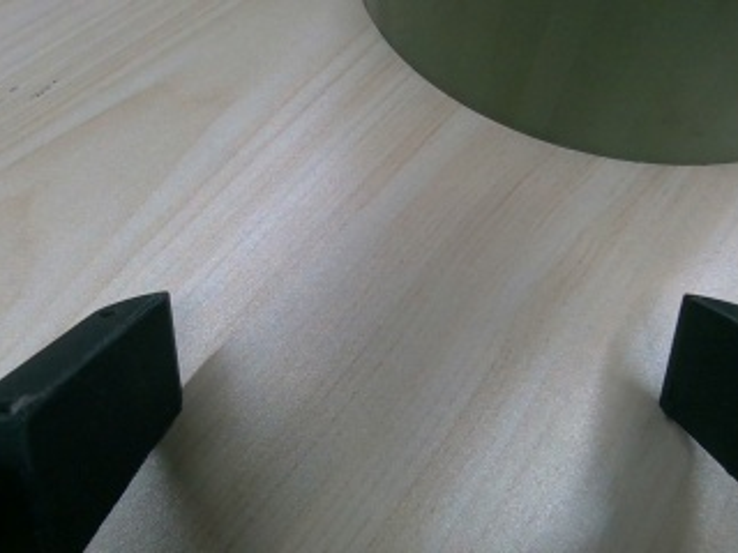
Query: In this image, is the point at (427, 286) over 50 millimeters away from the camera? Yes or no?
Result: Yes.
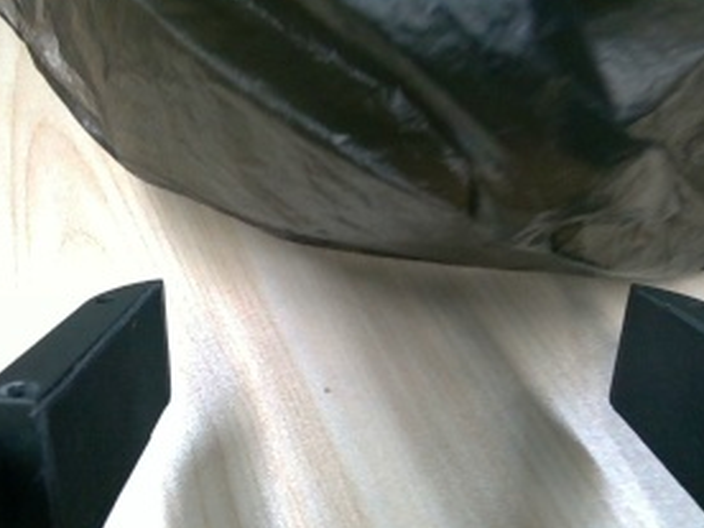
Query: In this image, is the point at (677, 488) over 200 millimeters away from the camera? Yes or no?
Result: No.
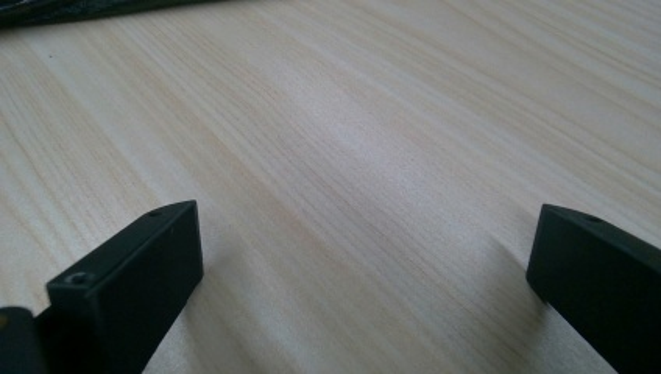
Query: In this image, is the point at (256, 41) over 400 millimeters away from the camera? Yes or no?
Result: No.
